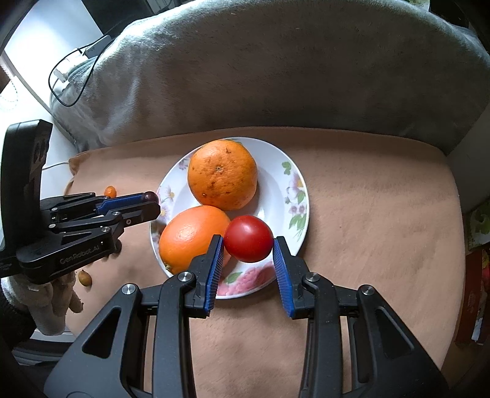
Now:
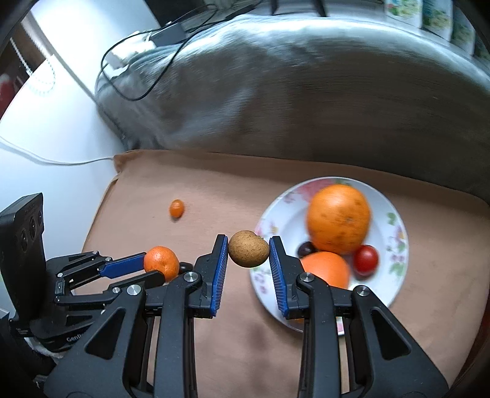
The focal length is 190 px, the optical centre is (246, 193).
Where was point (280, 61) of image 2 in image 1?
[148, 50]
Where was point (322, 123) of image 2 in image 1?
[198, 90]
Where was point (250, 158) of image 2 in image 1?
[165, 140]
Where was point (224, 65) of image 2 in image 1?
[120, 64]
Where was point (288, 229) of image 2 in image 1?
[185, 193]
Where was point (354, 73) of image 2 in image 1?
[204, 37]
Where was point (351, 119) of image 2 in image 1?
[221, 78]
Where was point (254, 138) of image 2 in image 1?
[155, 119]
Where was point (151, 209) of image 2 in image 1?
hidden
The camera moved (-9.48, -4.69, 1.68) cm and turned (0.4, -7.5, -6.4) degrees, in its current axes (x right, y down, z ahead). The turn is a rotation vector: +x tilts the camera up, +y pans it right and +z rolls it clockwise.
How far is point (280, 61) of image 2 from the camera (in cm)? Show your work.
In image 1: (148, 50)
Lens distortion: too large to triangulate
Depth ~ 13.1 cm
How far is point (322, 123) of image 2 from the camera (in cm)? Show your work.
In image 1: (198, 90)
Lens distortion: too large to triangulate
Depth ~ 17.6 cm
